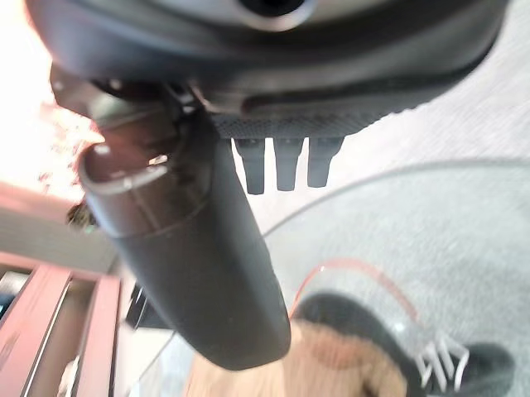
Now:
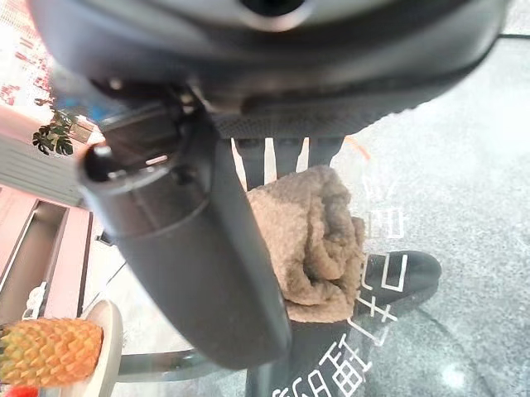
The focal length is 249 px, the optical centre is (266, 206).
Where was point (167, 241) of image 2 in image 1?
on the gripper
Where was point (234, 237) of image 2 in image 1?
on the gripper
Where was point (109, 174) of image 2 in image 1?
on the gripper
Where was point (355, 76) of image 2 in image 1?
on the gripper
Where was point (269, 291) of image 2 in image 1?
on the gripper
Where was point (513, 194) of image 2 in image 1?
out of view
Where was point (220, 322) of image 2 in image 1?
on the gripper
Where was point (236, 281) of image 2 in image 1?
on the gripper
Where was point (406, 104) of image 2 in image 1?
on the gripper
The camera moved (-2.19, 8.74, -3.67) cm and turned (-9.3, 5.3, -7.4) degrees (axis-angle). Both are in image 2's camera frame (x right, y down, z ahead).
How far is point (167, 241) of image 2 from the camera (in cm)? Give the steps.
Same point in image 1: it moves with the camera, so can't triangulate
Depth by eye ≈ 5.6 cm
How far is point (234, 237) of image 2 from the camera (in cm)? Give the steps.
Same point in image 1: it moves with the camera, so can't triangulate
Depth by eye ≈ 6.3 cm
